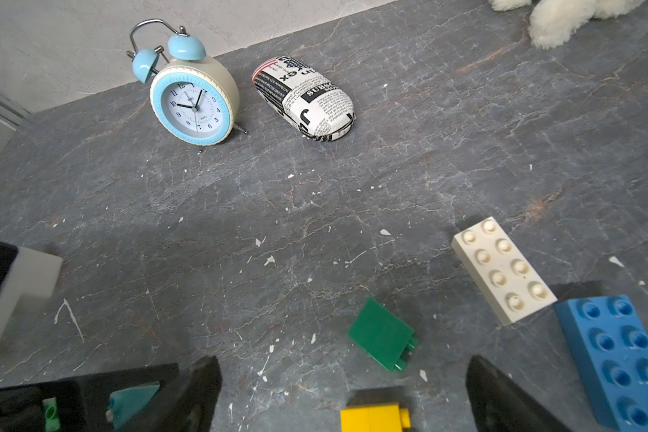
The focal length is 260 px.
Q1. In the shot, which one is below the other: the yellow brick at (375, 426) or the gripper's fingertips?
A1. The yellow brick at (375, 426) appears below the gripper's fingertips in the shot.

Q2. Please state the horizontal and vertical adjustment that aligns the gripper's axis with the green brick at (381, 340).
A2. It's 2.3 cm right and 6.2 cm down in the gripper's frame.

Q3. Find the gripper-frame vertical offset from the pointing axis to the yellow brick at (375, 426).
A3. It's 9.1 cm down in the gripper's frame.

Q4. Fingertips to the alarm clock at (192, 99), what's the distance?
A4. Something like 30.9 cm.

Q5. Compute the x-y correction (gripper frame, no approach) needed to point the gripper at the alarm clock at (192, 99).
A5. Aligning the claw with the alarm clock at (192, 99) in the gripper frame takes 17.2 cm left and 7.4 cm up.

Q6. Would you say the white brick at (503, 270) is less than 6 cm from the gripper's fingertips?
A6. No.

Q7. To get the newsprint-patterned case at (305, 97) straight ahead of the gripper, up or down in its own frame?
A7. Shift up.

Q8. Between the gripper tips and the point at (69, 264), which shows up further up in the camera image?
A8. In the camera image, the point at (69, 264) appears further up.

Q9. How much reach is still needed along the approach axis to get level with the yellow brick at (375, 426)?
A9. 2.8 cm in the pointing direction.

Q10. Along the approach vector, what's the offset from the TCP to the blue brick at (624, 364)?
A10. 3.2 cm from the fingertips.

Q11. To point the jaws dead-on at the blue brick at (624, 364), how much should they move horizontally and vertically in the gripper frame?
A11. The alignment correction needed for the blue brick at (624, 364) in the gripper's frame is 15.1 cm right and 4.0 cm down.

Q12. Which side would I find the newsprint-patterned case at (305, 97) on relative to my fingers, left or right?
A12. The newsprint-patterned case at (305, 97)? left.

